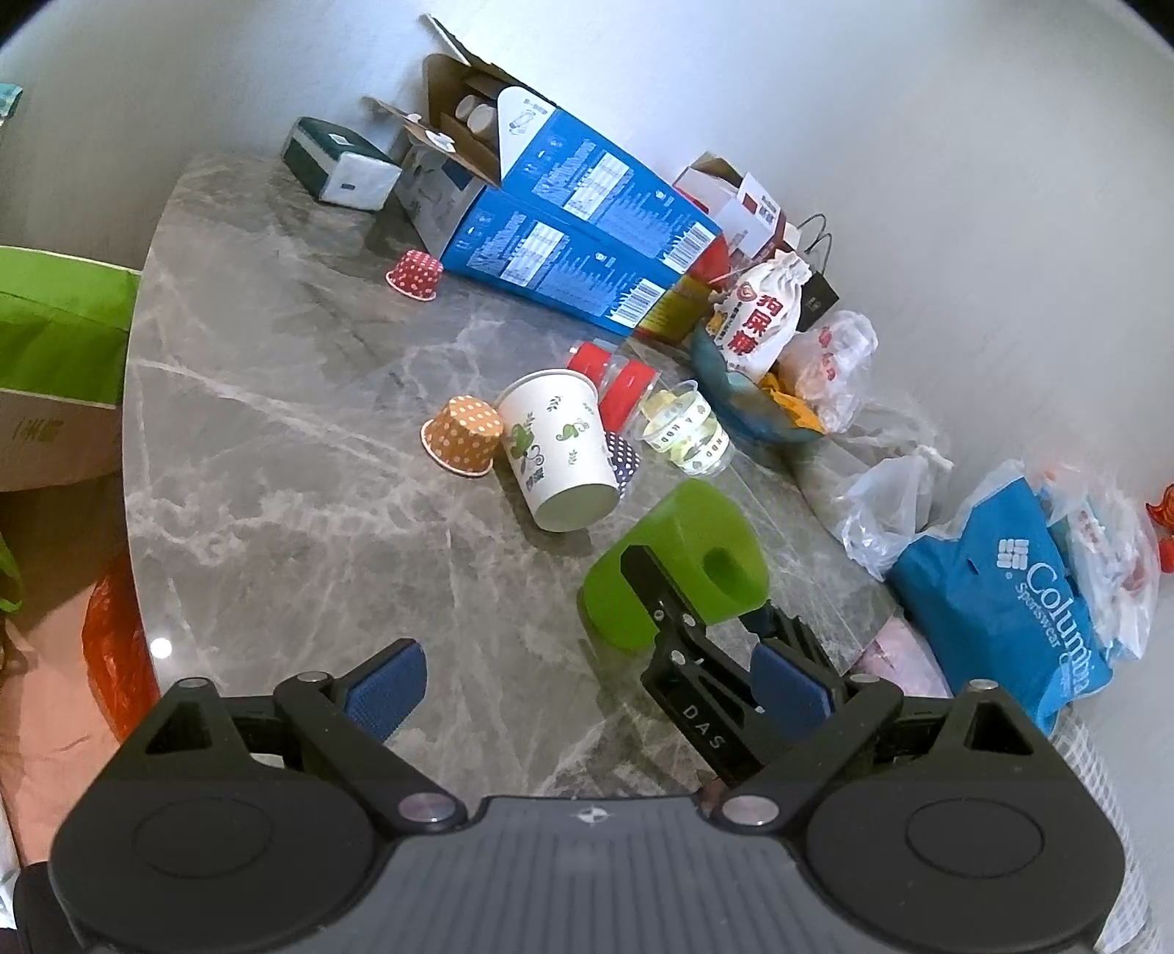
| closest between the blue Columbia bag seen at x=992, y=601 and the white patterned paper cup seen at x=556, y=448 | white patterned paper cup |
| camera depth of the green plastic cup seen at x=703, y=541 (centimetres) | 24.6 |
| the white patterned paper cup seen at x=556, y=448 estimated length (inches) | 3.9 |
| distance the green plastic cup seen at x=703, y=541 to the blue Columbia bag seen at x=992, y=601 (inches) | 25.0 |
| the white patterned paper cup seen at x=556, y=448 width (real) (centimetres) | 5.9 |
